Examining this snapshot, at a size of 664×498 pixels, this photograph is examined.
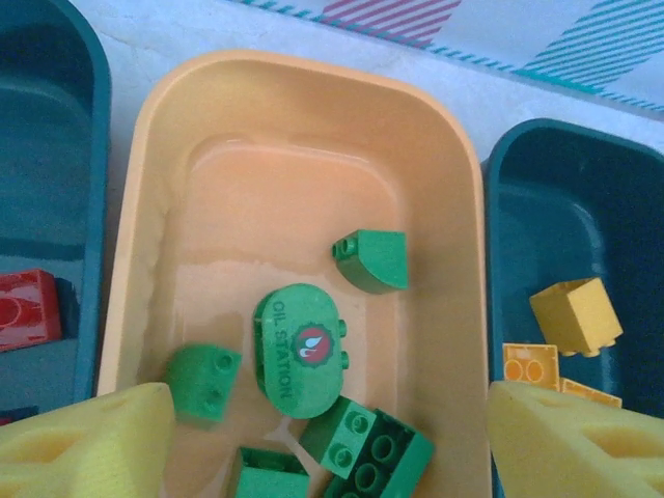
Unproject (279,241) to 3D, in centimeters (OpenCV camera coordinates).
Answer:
(-2.7, -0.5, 23.4)

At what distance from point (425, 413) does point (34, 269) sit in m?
0.205

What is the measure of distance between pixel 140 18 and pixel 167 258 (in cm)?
15.2

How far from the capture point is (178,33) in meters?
0.248

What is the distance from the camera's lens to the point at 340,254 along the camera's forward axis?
0.229 meters

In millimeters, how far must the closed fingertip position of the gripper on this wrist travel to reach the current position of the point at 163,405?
36

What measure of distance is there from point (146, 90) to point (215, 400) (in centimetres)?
17.6

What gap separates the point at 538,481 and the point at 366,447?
154mm

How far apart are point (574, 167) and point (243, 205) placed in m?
0.214

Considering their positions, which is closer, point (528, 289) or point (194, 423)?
point (194, 423)

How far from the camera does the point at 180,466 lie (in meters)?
0.197

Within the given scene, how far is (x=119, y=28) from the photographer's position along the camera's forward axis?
23.7 centimetres

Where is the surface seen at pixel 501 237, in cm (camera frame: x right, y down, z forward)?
(12.1, -0.9, 28.0)

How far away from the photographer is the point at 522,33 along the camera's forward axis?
30.7cm

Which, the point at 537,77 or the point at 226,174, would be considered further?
the point at 537,77

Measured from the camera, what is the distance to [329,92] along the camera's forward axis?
0.674 feet

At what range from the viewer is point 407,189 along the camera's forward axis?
25.3cm

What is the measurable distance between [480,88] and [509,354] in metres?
0.196

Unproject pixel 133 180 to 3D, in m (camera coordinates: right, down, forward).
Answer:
(-0.075, -0.027, 0.157)

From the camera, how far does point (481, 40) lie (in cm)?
31.4

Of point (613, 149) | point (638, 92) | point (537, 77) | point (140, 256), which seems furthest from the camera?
point (638, 92)

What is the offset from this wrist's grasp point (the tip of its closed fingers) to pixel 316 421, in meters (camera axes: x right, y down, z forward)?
(-0.005, 0.053, 0.115)

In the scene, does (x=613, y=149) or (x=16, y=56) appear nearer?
(x=16, y=56)

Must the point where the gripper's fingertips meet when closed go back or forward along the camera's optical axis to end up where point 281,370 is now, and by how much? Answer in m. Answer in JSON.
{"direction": "forward", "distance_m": 0.096}

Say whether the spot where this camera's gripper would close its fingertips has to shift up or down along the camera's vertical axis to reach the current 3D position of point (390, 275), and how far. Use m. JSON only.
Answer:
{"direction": "up", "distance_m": 0.022}

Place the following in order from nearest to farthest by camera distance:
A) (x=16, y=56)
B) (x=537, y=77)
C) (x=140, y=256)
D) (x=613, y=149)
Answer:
(x=140, y=256), (x=16, y=56), (x=613, y=149), (x=537, y=77)

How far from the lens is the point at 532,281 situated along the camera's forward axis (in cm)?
28.1
